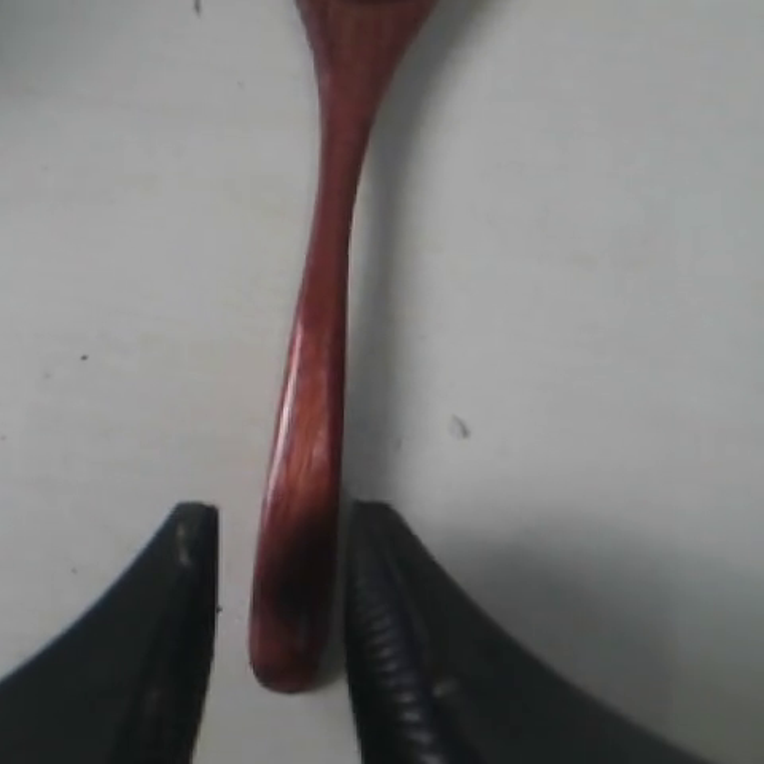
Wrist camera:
Query: The slim reddish-brown wooden spoon at 362,38 relative to the end effector axis, up/down, as seen from the wrist camera? Use a full sentence.
Result: In the tool frame, the up-or-down offset from the tool line to the slim reddish-brown wooden spoon at 362,38 is 7.5 centimetres up.
Query: How far must I push the gripper forward so the fingertips line up with the slim reddish-brown wooden spoon at 362,38? Use a full sentence.
Result: For the fingertips to be even with the slim reddish-brown wooden spoon at 362,38, the arm must advance 6.2 centimetres.
Query: The slim reddish-brown wooden spoon at 362,38 sits on which side of the fingers, left or right? Use a full sentence.
Result: The slim reddish-brown wooden spoon at 362,38 lies to the gripper's right.
